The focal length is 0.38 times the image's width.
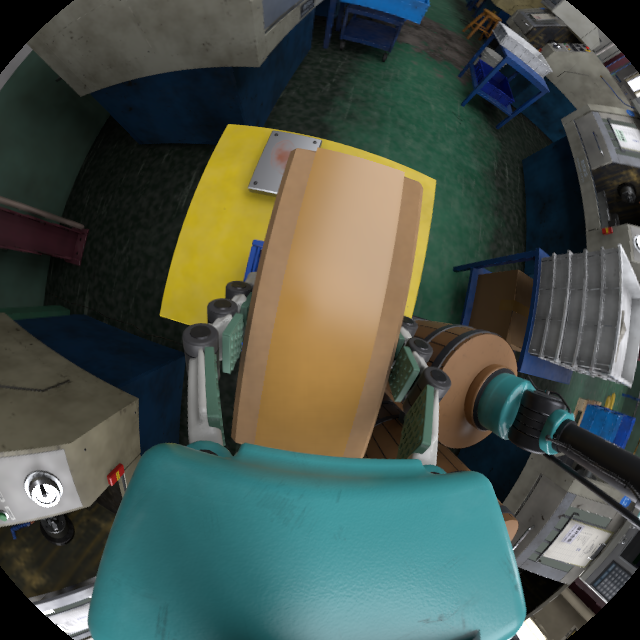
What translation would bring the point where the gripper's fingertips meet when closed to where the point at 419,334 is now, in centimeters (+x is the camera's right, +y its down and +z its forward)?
(33.1, 5.4, 61.6)

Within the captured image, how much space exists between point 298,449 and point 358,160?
0.15 metres

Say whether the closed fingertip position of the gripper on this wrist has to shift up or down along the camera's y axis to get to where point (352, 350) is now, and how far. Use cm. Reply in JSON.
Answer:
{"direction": "down", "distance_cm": 1.9}

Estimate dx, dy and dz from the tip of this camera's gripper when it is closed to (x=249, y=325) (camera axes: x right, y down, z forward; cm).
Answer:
(-3.3, 0.8, -4.1)

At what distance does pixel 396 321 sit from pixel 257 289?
0.220 ft

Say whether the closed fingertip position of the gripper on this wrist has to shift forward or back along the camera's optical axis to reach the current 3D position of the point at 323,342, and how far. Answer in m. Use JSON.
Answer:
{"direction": "back", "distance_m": 0.039}

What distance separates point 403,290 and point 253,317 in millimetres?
72

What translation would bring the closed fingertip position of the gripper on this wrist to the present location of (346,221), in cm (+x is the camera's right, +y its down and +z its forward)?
(1.1, -4.1, -4.3)

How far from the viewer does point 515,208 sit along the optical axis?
1345 mm

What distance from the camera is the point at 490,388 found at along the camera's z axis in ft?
1.66

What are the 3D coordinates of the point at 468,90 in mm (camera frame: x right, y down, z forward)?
(1409, -2178, 1244)

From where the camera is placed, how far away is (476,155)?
1286 mm

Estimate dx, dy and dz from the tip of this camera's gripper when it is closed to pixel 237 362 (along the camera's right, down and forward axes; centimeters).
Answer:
(-44.1, 23.2, 108.5)

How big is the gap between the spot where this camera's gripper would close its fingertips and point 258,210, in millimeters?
325

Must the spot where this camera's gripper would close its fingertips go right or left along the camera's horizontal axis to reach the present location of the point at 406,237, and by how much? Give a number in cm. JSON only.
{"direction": "right", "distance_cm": 4.2}

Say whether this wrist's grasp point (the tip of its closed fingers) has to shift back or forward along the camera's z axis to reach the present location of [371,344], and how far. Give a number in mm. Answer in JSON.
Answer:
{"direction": "back", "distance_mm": 37}

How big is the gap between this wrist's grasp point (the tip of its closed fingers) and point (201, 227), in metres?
0.36

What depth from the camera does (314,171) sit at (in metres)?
0.10

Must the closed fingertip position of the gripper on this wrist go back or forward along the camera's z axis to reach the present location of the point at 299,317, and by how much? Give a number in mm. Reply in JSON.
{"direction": "back", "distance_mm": 41}

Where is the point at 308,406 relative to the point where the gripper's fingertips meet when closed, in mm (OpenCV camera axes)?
(-7, 47, -37)
